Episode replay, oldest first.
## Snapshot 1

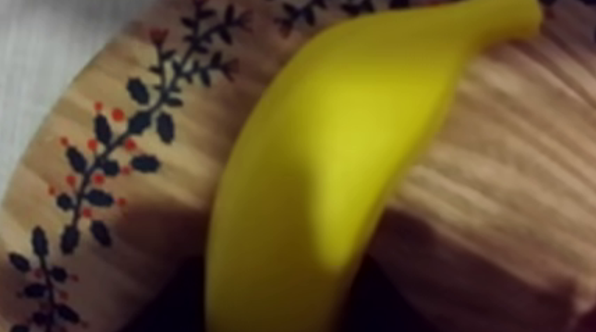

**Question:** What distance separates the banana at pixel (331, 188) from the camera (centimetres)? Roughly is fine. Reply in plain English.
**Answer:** Roughly 10 centimeters.

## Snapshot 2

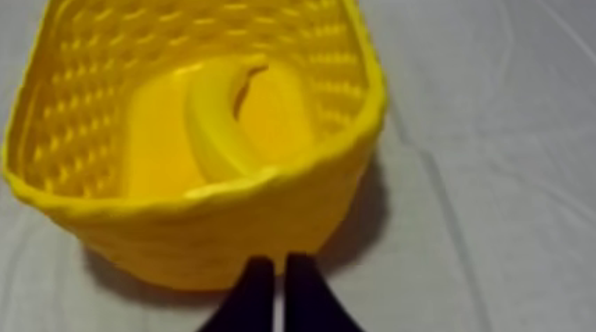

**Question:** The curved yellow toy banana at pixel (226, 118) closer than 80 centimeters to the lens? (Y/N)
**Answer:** Y

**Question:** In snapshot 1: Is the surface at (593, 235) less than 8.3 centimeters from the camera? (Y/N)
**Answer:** N

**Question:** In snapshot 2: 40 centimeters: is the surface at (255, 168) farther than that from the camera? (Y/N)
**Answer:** N

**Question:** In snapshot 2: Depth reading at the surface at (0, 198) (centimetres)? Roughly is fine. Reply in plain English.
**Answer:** Estimated at 35 centimeters.

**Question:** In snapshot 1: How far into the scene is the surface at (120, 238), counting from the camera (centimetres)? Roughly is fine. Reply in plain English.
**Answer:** The surface at (120, 238) sits about 13 centimeters away.

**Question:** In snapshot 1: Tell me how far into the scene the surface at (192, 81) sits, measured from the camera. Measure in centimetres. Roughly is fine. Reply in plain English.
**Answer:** I'd estimate 13 centimeters.

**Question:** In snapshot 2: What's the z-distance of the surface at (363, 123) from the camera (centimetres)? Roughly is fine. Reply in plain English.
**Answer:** It's 22 centimeters away.

